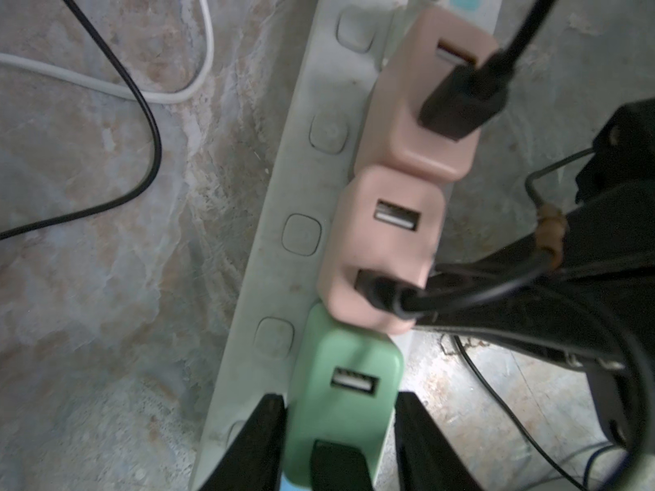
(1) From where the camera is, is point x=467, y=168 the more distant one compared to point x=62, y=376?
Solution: no
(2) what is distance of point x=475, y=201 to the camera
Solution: It's about 150 mm away.
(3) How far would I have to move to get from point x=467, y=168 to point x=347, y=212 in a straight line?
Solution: About 33 mm.
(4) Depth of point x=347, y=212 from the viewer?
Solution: I'd say 75 mm.
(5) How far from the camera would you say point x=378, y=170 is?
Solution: Somewhere near 71 mm.
